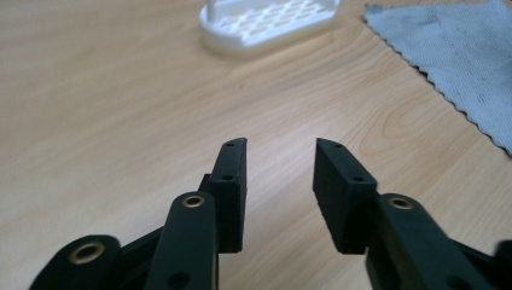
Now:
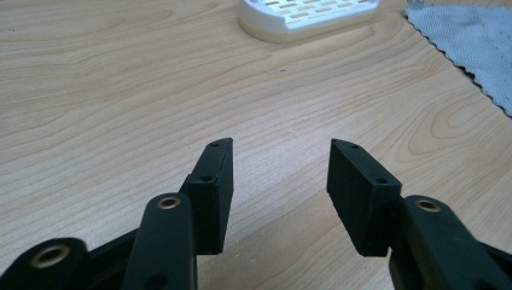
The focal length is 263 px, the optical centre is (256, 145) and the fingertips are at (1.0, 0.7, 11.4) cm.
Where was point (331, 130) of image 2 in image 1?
[286, 139]
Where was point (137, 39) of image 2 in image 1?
[106, 66]
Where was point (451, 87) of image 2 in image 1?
[404, 87]
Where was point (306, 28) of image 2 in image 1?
[264, 43]
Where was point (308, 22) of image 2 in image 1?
[266, 37]
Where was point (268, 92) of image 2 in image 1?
[227, 107]
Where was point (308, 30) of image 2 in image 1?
[267, 45]
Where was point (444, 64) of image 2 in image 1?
[400, 65]
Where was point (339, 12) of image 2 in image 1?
[298, 24]
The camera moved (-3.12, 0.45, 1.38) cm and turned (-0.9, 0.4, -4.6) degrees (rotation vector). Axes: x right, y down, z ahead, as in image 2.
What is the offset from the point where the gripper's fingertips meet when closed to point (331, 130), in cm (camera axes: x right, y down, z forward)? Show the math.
Match in image 1: (286, 139)
Lens distortion: small
Without the rotation = (286, 139) rotated by (0.9, -0.4, 4.6) degrees = (285, 137)
Parallax in x = 285 - 331 = -46 px
Pixels from centre = 285 - 256 = 29 px
Depth = (focal length * move right - pixels from centre * move ahead) / parallax = (263 * (-3.12) - 29 * 1.38) / (-46) = (-820.56 - 40.02) / (-46) = -860.58 / (-46) = 18.7 cm
Right of the camera = (x - centre x) * depth / focal length = (331 - 256) * 18.7 / 263 = 5.3 cm
Down from the camera = (y - centre y) * depth / focal length = (130 - 145) * 18.7 / 263 = -1.1 cm
Offset = (right, down, depth) - fingertips = (5.3, -1.1, 18.7) - (1.0, 0.7, 11.4) = (4.3, -1.8, 7.3) cm
Between the fingers? no
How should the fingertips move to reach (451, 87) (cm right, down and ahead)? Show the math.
Match in image 1: (404, 87)
Lens distortion: small
Without the rotation = (404, 87) rotated by (0.9, -0.4, 4.6) degrees = (406, 95)
Parallax in x = 406 - 451 = -45 px
Pixels from centre = 406 - 256 = 150 px
Depth = (focal length * move right - pixels from centre * move ahead) / parallax = (263 * (-3.12) - 150 * 1.38) / (-45) = (-820.56 - 207) / (-45) = -1027.56 / (-45) = 22.8 cm
Right of the camera ≈ 17.1 cm
Down from the camera ≈ -5.1 cm
Offset = (right, down, depth) - fingertips = (17.1, -5.1, 22.8) - (1.0, 0.7, 11.4) = (16.1, -5.8, 11.4) cm
Between the fingers? no
